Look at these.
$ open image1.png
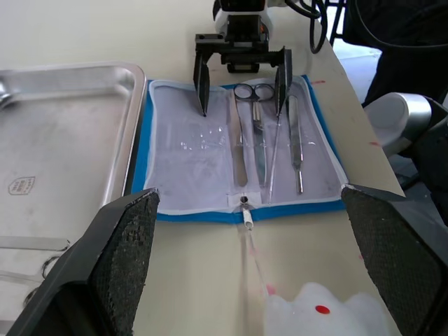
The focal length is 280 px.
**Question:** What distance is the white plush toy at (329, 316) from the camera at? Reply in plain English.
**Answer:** Maybe 13.6 centimetres.

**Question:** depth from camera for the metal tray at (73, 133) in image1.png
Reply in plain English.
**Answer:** The depth is 28.2 centimetres.

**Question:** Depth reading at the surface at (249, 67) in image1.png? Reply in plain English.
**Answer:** Maybe 31.9 centimetres.

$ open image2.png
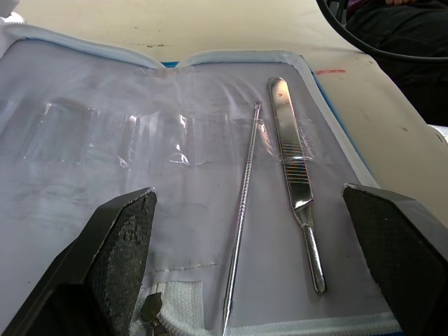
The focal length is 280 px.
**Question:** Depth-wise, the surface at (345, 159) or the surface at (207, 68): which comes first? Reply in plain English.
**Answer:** The surface at (345, 159) is closer.

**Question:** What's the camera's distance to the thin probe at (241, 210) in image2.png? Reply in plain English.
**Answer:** 9.6 centimetres or so.

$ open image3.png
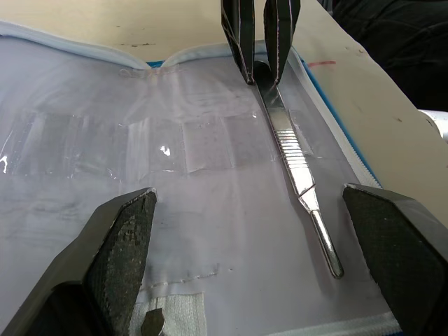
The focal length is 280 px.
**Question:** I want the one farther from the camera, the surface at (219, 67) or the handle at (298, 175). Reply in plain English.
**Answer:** Probably the surface at (219, 67).

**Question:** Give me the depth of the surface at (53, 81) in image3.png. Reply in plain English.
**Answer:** Roughly 13.1 centimetres.

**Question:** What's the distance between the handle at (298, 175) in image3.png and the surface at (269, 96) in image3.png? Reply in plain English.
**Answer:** Around 4.9 centimetres, point to point.

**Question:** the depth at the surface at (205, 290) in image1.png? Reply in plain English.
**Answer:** Close to 18.8 centimetres.

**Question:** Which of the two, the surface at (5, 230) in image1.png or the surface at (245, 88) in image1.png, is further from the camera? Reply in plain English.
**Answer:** The surface at (245, 88) in image1.png.

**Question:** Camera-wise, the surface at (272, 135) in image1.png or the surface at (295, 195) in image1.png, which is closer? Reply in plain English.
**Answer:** I'd say the surface at (295, 195) in image1.png.

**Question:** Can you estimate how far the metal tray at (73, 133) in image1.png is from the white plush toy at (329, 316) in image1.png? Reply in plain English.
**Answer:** The distance is about 27.6 centimetres.

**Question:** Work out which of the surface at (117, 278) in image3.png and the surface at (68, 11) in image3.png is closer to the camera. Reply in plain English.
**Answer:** The surface at (117, 278) in image3.png is in front.

